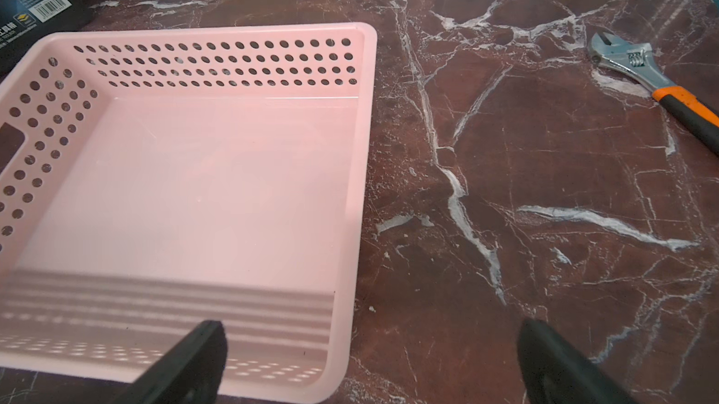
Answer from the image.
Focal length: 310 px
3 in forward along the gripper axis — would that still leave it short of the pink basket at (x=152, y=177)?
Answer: Yes
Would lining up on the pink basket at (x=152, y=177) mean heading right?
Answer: No
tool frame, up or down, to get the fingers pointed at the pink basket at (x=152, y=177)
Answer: Down
